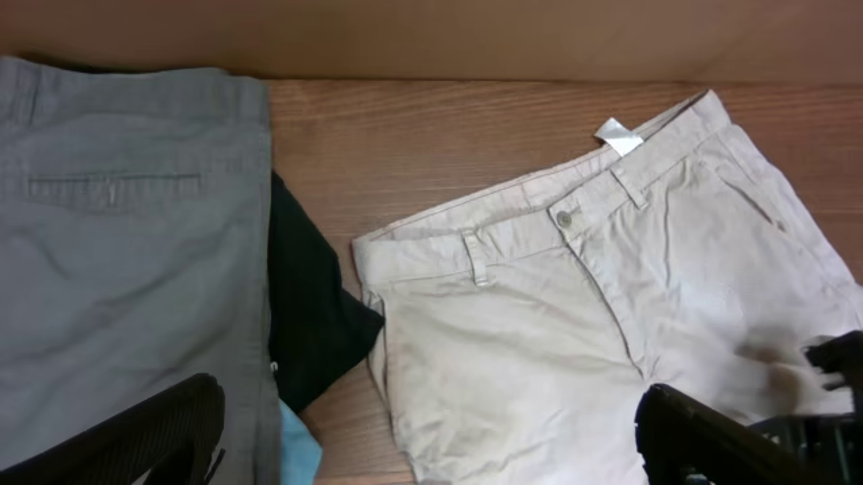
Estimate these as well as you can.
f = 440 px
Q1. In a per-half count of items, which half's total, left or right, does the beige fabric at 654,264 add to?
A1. right

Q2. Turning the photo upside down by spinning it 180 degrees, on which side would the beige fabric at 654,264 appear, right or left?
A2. left

